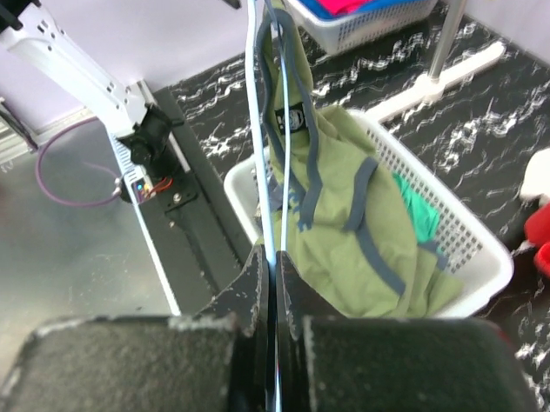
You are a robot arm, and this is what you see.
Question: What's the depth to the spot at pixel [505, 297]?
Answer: around 0.484m

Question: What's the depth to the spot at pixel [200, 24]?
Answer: around 0.822m

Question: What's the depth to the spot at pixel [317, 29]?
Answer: around 0.753m

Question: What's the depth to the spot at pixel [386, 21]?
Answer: around 0.766m

